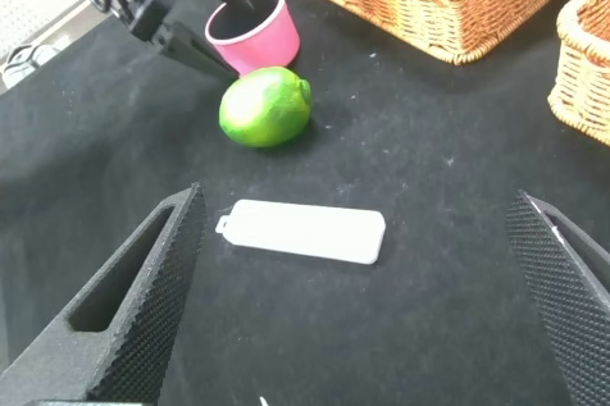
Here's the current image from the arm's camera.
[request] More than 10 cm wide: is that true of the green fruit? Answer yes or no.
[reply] No
